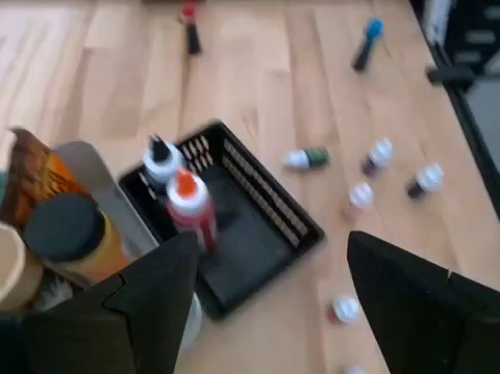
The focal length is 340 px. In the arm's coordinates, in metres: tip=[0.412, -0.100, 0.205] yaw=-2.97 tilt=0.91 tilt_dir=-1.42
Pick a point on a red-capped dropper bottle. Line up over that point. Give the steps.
Red-capped dropper bottle: at (189, 202)
Going straight down, the gripper lands at: (252, 343)
Error right in the picture: about -0.048 m
Error up in the picture: about 0.077 m
Picture right, in the arm's axes = (cos(yaw), sin(yaw)) = (cos(-2.97), sin(-2.97)) = (-0.985, -0.171)
Picture up, in the arm's axes = (-sin(yaw), cos(yaw)) = (0.171, -0.985)
Move = error right * picture right + error up * picture up = -0.048 * (-0.985, -0.171) + 0.077 * (0.171, -0.985) = (0.060, -0.068) m
Goal = tip + move = (0.412, -0.100) + (0.060, -0.068) = (0.472, -0.168) m
Length of the move = sqrt(0.060^2 + (-0.068)^2) = 0.091 m
Lined up before moving (within 0.02 m)? 0.091 >= 0.02, so no
